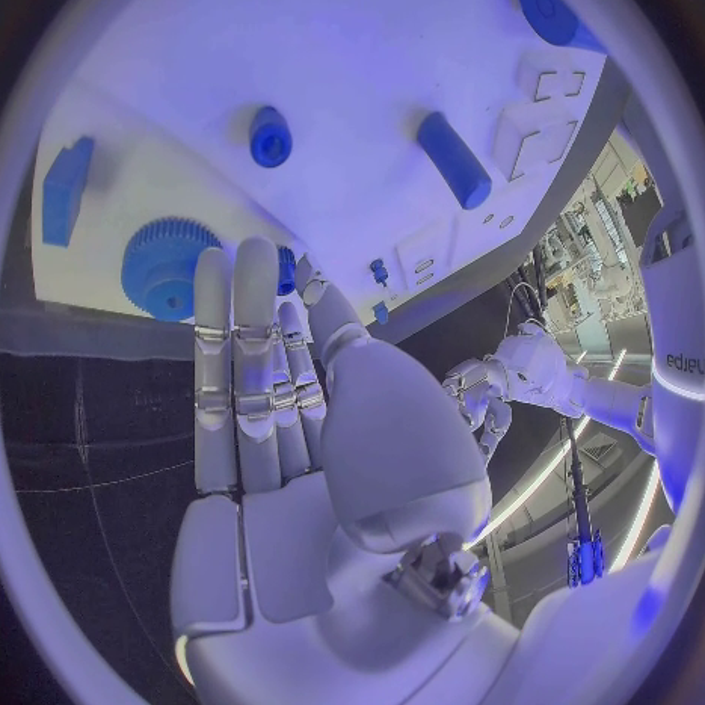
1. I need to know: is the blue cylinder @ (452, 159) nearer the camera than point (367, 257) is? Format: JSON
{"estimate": true}
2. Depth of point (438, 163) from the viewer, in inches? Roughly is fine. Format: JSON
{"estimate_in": 3}
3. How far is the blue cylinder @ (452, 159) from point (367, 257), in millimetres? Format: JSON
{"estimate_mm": 102}
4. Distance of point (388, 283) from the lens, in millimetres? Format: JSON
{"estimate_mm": 226}
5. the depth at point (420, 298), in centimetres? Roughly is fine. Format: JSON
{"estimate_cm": 33}
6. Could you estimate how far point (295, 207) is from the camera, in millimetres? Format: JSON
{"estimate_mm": 91}
